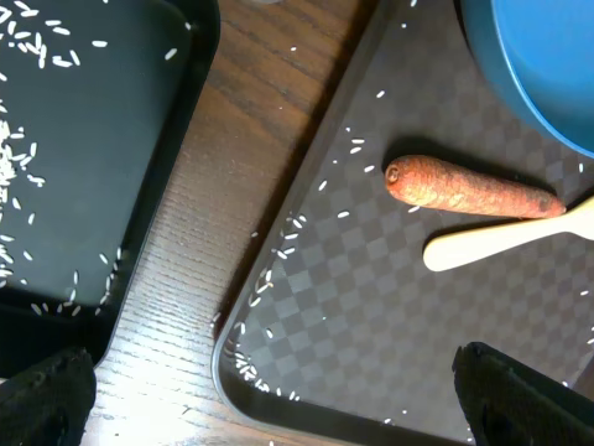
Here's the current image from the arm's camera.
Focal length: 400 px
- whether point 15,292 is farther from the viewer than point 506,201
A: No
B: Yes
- A
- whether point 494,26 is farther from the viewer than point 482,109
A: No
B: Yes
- A
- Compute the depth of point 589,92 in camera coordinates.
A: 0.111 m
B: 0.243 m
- B
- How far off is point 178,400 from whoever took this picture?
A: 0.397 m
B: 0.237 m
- B
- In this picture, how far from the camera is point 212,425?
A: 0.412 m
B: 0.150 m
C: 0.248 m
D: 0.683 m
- C
